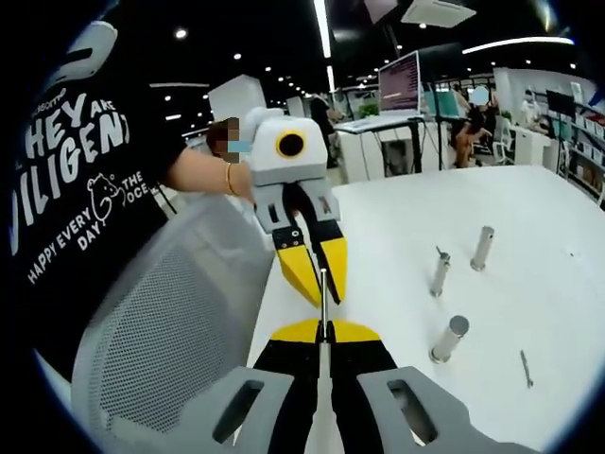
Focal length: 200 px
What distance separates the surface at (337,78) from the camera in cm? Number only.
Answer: 394.6
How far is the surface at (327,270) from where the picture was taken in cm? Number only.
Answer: 13.6
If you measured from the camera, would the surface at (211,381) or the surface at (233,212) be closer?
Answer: surface at (211,381)
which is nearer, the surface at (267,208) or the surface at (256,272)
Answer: surface at (267,208)
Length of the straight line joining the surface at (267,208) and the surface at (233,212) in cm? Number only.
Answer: 21.9
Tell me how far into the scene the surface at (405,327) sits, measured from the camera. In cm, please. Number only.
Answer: 19.1
